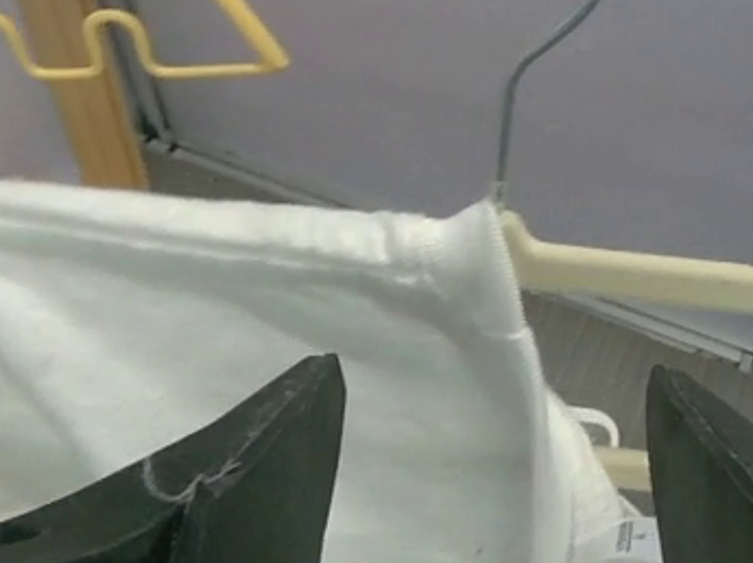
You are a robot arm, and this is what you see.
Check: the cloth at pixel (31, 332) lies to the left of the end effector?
yep
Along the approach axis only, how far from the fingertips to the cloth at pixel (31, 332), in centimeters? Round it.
4 cm
